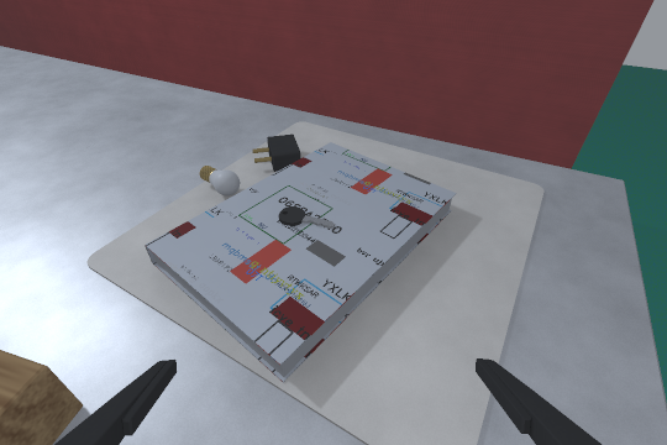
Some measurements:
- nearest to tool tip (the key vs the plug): the key
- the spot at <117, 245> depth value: 10.9 inches
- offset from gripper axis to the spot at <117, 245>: 6.1 inches to the left / 0.1 inches up
